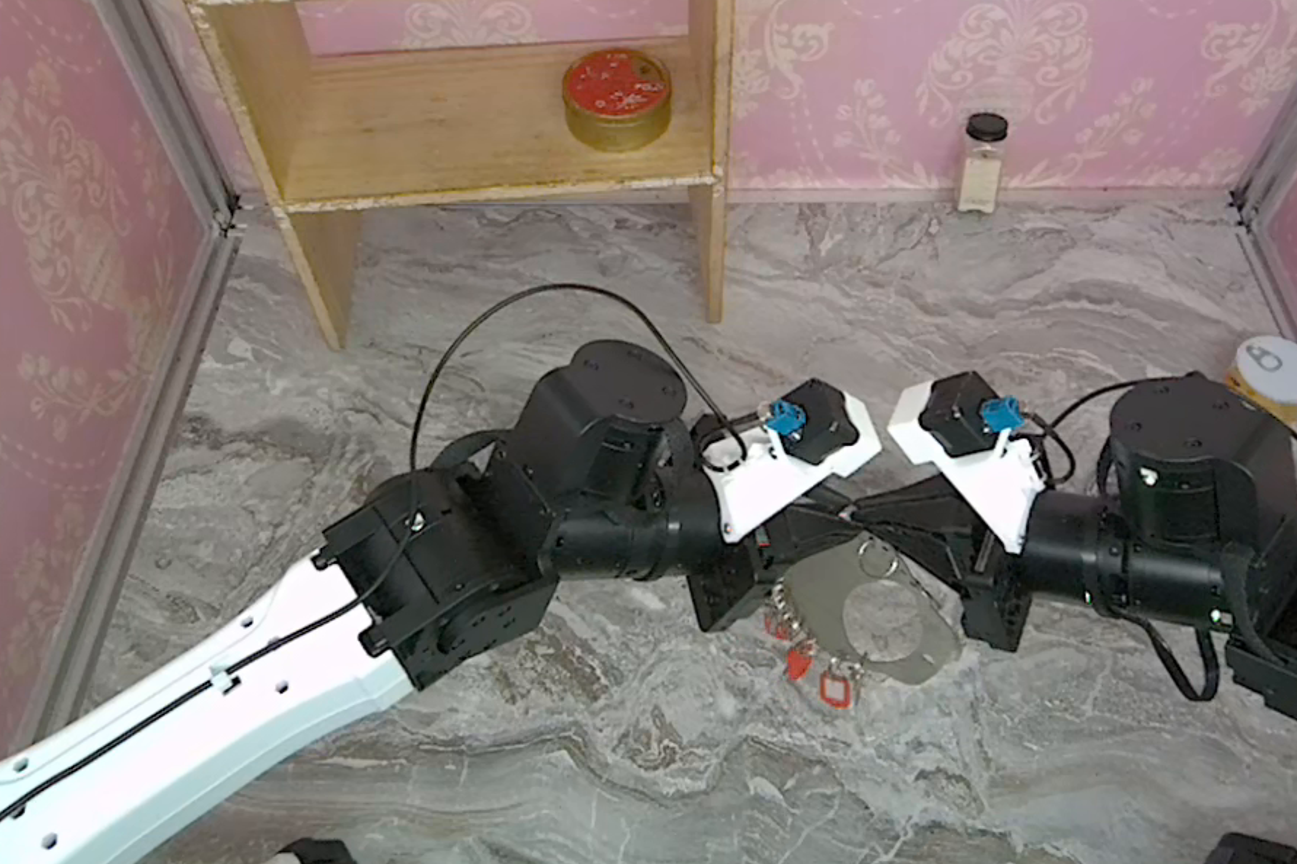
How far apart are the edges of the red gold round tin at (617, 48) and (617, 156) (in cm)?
10.5
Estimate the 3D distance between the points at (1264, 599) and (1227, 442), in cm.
7.8
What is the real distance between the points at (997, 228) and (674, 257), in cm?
36.5
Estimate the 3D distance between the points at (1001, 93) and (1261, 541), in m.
0.782
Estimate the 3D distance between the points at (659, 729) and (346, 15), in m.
0.742
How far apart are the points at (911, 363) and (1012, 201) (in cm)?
27.2
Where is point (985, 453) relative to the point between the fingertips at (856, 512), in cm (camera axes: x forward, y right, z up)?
-11.1, 4.4, 5.0
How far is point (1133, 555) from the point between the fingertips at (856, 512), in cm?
16.0
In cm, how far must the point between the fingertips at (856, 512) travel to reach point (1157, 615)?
17.1
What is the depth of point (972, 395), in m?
0.521
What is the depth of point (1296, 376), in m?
1.007
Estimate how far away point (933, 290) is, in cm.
115.1
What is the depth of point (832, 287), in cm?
115.2
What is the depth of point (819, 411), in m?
0.516
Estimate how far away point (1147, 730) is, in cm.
85.5
